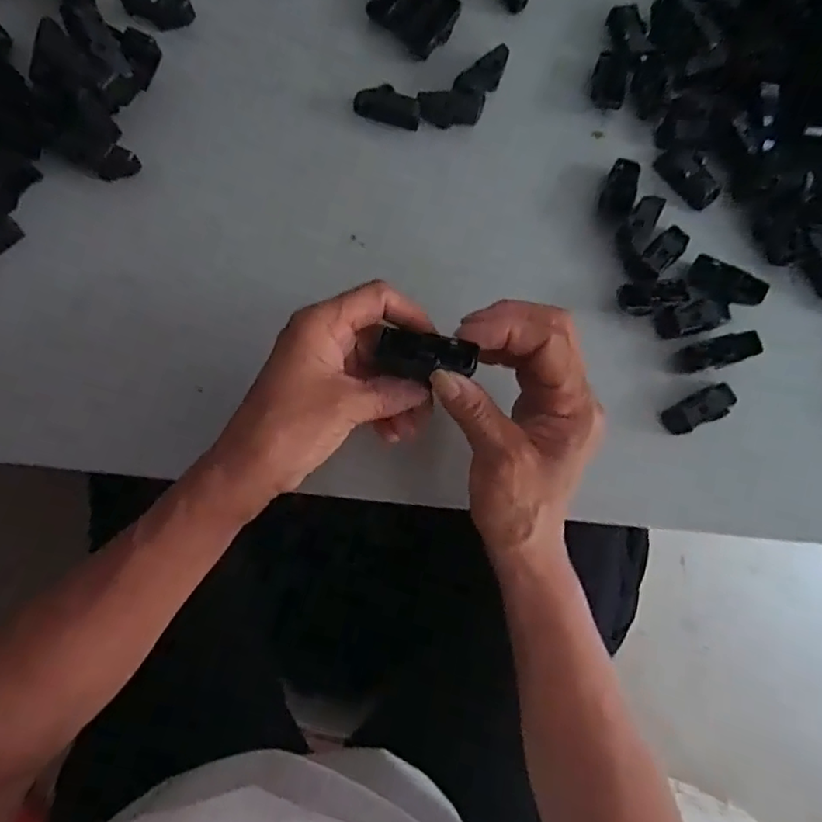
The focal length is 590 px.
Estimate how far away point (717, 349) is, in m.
0.361
